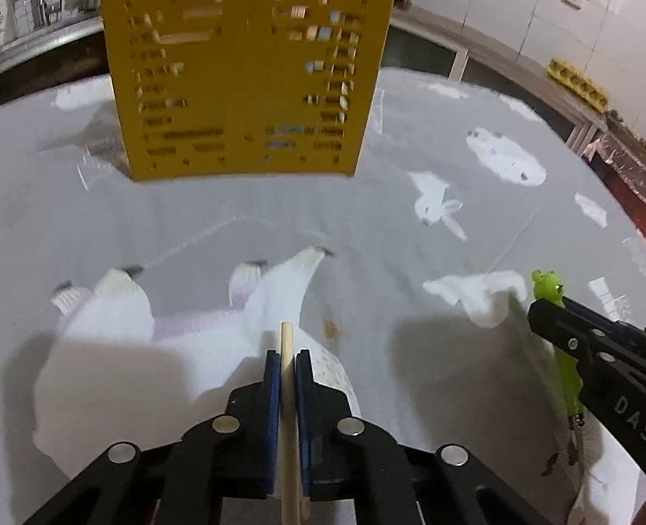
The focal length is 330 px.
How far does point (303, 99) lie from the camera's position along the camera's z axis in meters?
0.18

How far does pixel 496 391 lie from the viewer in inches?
5.71

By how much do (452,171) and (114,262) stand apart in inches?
9.91

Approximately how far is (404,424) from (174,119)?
198mm

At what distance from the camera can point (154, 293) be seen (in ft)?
0.48

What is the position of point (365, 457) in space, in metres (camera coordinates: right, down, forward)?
(0.010, 0.041, 0.063)

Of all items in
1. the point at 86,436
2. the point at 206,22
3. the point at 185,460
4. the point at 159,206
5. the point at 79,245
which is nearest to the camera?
the point at 185,460

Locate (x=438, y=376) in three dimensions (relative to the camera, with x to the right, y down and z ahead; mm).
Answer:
(56, 53, 146)

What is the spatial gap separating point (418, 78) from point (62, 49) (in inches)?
36.68

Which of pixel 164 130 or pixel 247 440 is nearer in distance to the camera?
pixel 247 440

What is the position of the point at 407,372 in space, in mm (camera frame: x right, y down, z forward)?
(40, 50, 144)

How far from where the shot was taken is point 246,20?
0.13 meters

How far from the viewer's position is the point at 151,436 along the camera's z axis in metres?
0.11

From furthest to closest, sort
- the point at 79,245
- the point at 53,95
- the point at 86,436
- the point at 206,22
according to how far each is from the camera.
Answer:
1. the point at 53,95
2. the point at 79,245
3. the point at 206,22
4. the point at 86,436

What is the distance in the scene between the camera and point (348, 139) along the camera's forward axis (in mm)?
206

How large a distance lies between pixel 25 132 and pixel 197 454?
0.35 metres

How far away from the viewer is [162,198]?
0.18 metres

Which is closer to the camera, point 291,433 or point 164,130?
point 291,433

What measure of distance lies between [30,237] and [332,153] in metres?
0.20

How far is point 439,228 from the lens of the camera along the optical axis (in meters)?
0.21

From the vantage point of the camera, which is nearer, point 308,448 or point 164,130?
point 308,448

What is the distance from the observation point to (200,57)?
14.2 cm

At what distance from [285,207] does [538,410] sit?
0.611ft
